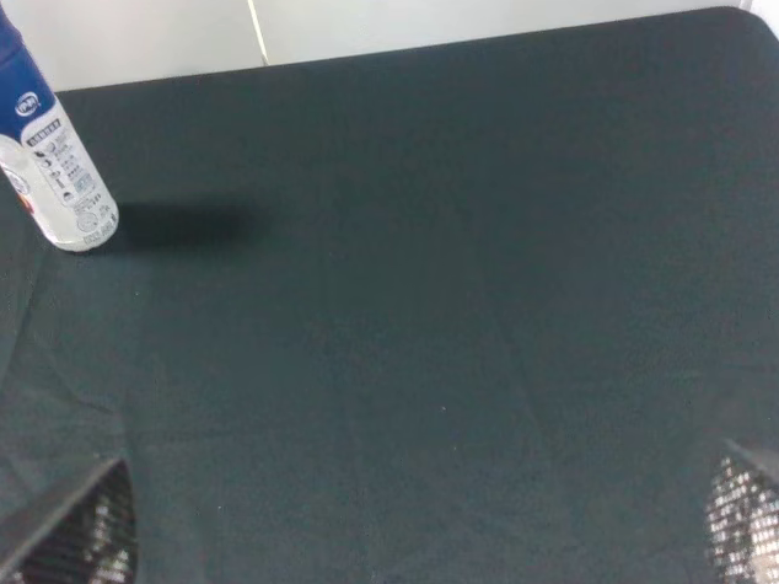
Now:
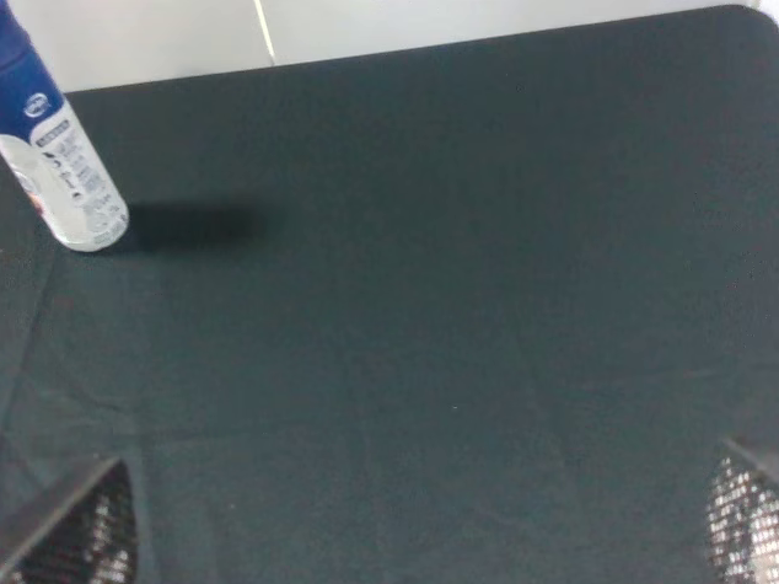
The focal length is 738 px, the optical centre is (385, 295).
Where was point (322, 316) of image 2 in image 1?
[312, 316]
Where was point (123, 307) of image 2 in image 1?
[112, 307]
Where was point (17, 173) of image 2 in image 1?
[8, 173]
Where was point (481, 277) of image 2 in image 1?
[471, 277]
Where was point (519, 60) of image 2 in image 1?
[511, 62]
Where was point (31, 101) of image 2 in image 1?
[22, 100]
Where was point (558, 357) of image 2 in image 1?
[547, 357]
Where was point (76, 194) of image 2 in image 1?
[66, 194]
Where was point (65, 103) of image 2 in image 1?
[56, 103]
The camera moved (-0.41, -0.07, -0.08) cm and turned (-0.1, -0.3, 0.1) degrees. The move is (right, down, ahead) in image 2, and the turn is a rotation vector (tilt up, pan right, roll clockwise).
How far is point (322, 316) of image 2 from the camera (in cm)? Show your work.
In image 1: (312, 316)
Lens distortion: small
Corrected for the turn = (312, 316) rotated by (0.1, 0.3, -0.1) degrees = (316, 315)
Shift in x = 316 - 322 = -6 px, too small to triangulate
Depth ≈ 45.2 cm
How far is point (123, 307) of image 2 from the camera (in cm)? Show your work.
In image 1: (112, 307)
Lens distortion: small
Corrected for the turn = (112, 307) rotated by (0.1, 0.3, -0.1) degrees = (116, 306)
Shift in x = 116 - 123 = -7 px, too small to triangulate
Depth ≈ 47.3 cm
